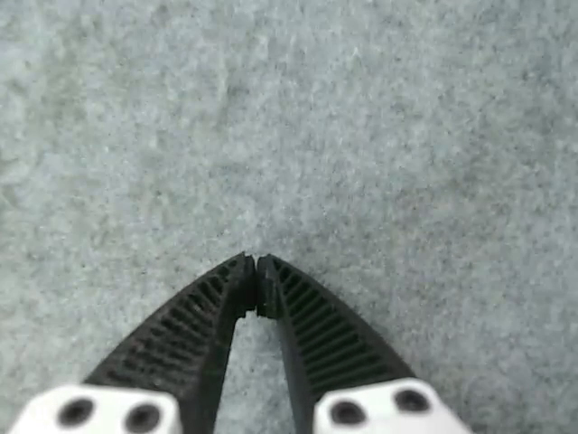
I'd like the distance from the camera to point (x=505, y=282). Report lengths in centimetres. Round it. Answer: I'd say 13cm.
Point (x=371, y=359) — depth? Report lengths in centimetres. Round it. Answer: Roughly 9cm.
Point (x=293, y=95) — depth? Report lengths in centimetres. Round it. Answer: Depth: 13cm.
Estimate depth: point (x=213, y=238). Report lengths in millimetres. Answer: Point (x=213, y=238) sits about 129mm away.
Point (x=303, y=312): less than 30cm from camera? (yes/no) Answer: Yes.
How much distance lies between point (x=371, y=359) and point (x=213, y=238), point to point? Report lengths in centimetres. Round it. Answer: I get 6cm.
